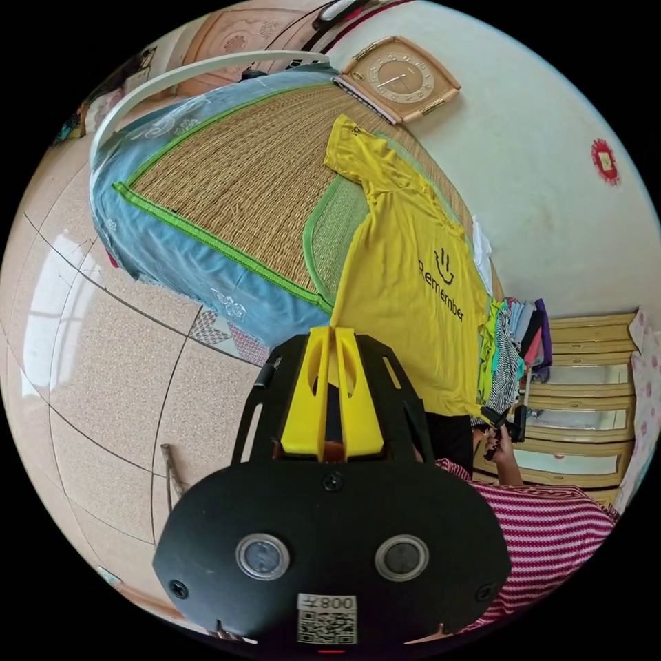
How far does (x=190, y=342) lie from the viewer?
534 millimetres

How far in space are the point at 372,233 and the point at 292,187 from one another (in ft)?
0.475

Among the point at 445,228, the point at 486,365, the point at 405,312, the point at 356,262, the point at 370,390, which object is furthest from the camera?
the point at 486,365

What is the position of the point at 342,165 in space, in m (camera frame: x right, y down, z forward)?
(0.015, -0.315, 0.273)

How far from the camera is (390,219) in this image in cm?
33.4

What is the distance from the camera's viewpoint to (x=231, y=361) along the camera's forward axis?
1.980 feet

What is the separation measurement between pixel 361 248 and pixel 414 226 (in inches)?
8.76

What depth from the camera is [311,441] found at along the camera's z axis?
0.062 metres

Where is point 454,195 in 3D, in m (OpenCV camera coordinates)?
(0.519, -0.611, 0.607)

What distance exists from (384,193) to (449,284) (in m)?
0.306

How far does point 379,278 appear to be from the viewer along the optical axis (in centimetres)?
29.9

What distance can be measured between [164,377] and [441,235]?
97.9 centimetres

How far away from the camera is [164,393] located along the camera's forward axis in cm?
47.7

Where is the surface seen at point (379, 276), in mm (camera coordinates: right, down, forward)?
(74, -98, 300)

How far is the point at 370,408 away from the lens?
0.242ft

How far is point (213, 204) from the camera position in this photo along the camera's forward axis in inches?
6.35

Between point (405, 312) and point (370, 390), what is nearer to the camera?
point (370, 390)

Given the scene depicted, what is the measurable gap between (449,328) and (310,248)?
16.04 inches

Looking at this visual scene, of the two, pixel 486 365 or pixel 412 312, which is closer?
pixel 412 312

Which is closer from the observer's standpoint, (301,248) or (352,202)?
(301,248)

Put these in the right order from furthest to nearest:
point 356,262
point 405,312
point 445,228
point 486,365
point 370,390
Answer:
1. point 486,365
2. point 445,228
3. point 405,312
4. point 356,262
5. point 370,390

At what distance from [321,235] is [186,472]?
0.873m

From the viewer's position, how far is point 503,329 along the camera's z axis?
759 mm
